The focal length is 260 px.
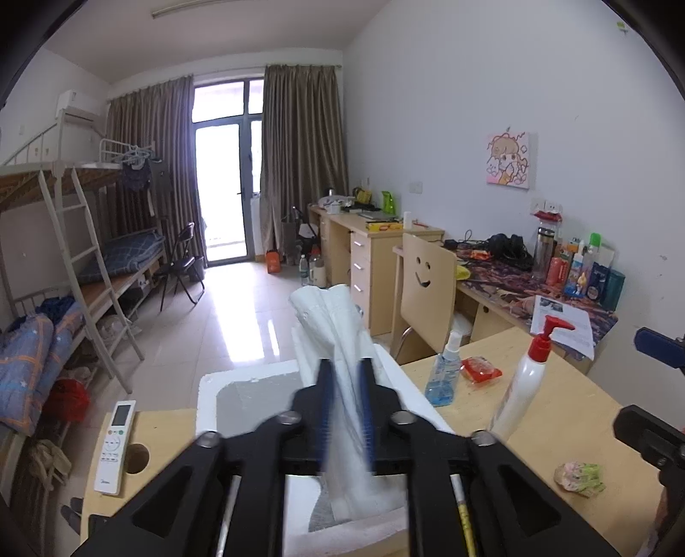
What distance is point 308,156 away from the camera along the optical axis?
302.2 cm

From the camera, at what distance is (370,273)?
1.648 meters

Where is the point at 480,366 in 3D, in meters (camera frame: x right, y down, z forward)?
(0.245, 0.122, 0.419)

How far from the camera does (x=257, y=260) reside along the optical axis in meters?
3.478

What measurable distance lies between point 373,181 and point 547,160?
1.988 m

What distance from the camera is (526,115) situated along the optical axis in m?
0.813

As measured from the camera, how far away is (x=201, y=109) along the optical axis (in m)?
2.425

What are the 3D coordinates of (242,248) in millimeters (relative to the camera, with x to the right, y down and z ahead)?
(-1418, -689, 3417)

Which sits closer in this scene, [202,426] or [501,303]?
[202,426]

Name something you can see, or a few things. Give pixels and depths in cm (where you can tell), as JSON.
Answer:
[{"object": "white remote", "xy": [114, 446]}, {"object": "red packet", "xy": [480, 369], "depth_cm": 41.0}, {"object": "white cloth", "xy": [343, 334], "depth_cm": 12.7}, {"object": "open white foam box", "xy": [210, 394], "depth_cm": 19.0}]

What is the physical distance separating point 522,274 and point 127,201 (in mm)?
4040

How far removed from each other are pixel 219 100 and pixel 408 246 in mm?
3377

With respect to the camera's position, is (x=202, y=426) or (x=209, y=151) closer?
(x=202, y=426)

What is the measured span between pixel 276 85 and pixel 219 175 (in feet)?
4.654

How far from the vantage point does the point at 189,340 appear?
69.69 inches

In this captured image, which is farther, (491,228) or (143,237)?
(143,237)

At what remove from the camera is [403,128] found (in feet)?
6.111

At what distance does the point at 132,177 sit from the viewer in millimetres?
1676
